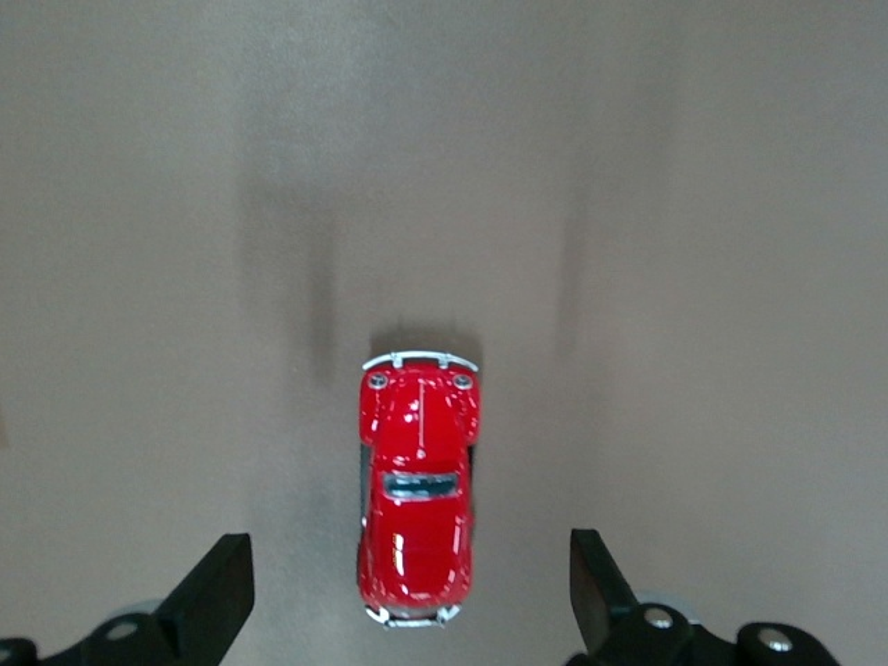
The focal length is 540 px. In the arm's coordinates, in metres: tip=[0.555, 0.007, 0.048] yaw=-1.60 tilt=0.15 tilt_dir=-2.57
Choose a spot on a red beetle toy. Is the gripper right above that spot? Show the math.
Red beetle toy: at (416, 486)
Spot straight below the gripper: (412, 495)
Offset right in the image ~ 0.002 m
Offset up in the image ~ 0.003 m
Image right, in the arm's axes = (cos(yaw), sin(yaw)) = (cos(-1.60), sin(-1.60)) = (-0.029, -1.000)
Image up, in the arm's axes = (-sin(yaw), cos(yaw)) = (1.000, -0.029)
Move = offset right * image right + offset up * image up = 0.002 * (-0.029, -1.000) + 0.003 * (1.000, -0.029) = (0.003, -0.002) m
Goal = tip + move = (0.555, 0.007) + (0.003, -0.002) = (0.558, 0.005) m
Distance to move = sqrt(0.003**2 + (-0.002)**2) = 0.004 m
Lined up (within 0.02 m)? 0.004 < 0.02, so yes
